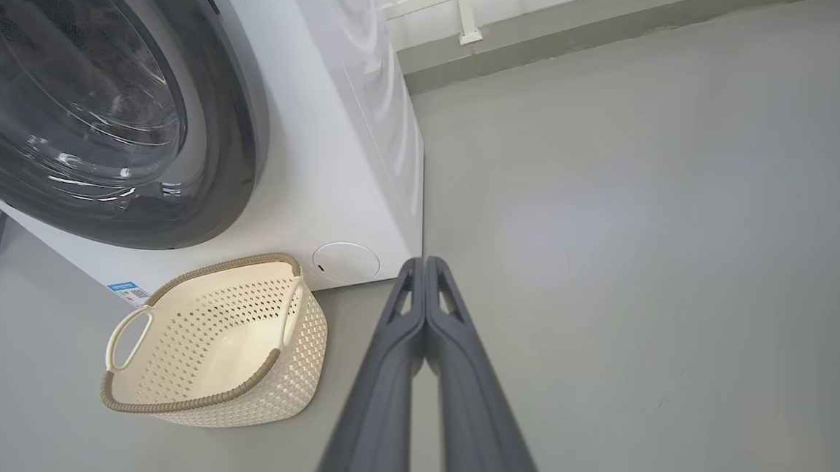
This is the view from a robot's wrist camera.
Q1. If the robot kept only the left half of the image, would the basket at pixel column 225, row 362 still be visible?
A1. yes

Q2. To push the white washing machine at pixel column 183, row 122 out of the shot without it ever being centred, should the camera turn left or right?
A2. right

